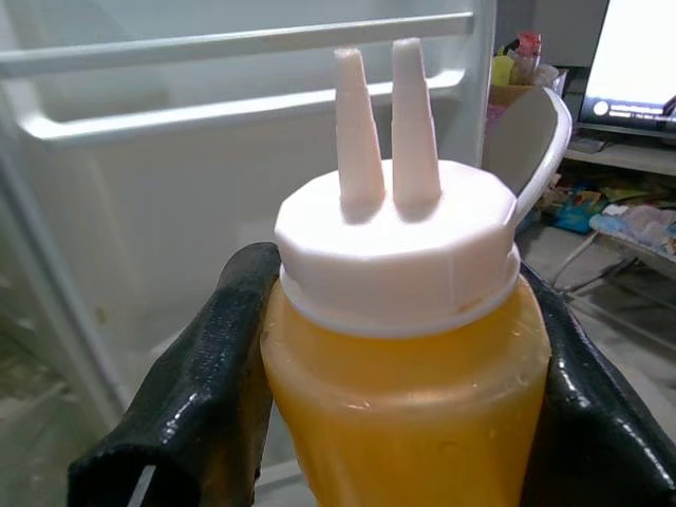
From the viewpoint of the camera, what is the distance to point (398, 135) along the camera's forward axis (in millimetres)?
61

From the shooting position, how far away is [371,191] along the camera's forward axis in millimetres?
64

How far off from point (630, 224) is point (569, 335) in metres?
1.242

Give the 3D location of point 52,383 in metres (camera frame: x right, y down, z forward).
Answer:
(-0.365, 0.171, 0.556)

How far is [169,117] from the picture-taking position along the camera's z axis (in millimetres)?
308

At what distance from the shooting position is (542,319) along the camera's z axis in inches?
2.59

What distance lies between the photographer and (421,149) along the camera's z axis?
6.1 cm

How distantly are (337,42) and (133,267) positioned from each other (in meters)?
0.269

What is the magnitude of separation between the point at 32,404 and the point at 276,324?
0.612m

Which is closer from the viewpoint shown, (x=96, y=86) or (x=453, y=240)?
(x=453, y=240)

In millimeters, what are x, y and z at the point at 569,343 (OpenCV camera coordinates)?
(34, 13, 61)

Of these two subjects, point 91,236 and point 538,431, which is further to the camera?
point 91,236

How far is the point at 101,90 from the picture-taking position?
0.301 meters

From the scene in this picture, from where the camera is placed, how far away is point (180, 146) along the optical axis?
1.114 feet

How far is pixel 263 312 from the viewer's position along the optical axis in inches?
2.67

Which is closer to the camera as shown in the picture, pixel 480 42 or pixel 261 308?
pixel 261 308
